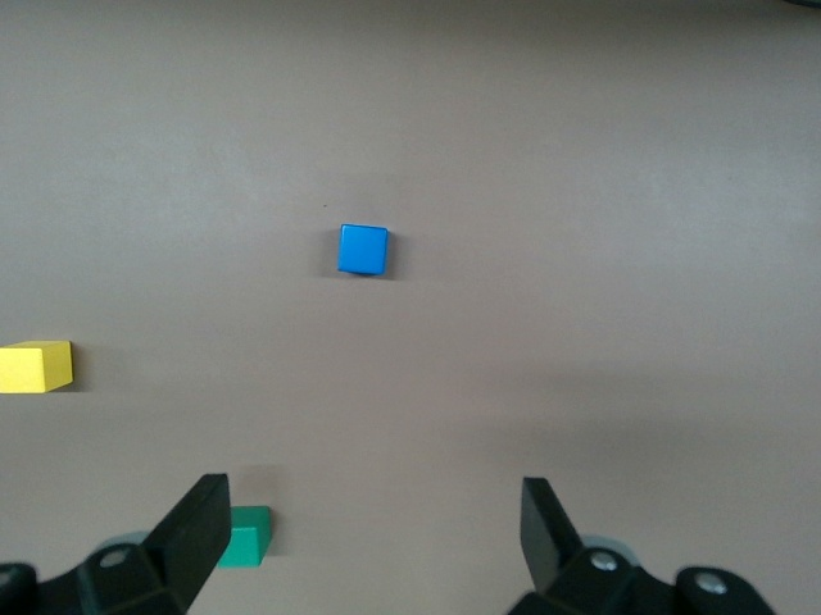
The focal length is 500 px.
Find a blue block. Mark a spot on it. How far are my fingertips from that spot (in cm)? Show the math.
Where the fingertips would meet: at (381, 490), depth: about 16.4 cm
Blue block: at (363, 244), depth: about 52.6 cm
Ahead = object depth - fingertip depth = 52.6 - 16.4 = 36.2 cm
Right of the fingertips: about -4.2 cm
Down from the fingertips: about -12.9 cm
Straight-line distance = sqrt(ahead^2 + right^2 + down^2) = sqrt(36.2^2 + (-4.2)^2 + (-12.9)^2) = 38.7 cm
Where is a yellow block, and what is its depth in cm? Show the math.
Location: (32, 365)
Edge pixels: (36, 341), (36, 392)
Apparent size = 392 - 341 = 51 px
Real size: about 5.4 cm
Distance from the camera = focal length * real size / apparent size = 500 * 5.4 / 51 = 52.9 cm
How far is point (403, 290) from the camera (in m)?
0.585
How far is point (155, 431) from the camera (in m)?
0.594
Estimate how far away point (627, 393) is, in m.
0.609
